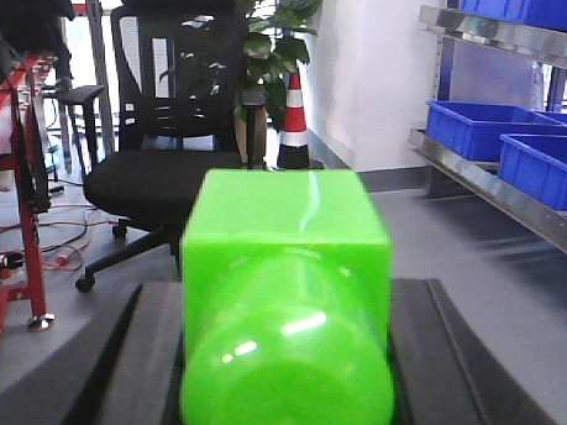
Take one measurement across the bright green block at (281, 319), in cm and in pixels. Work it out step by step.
Physical size ~ 2.9 cm
Edges: (184, 319), (388, 319)
Apparent size = 388 - 184 = 204 px
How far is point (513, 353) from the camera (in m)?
1.762
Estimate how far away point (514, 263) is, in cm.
224.4
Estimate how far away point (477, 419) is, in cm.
7.5
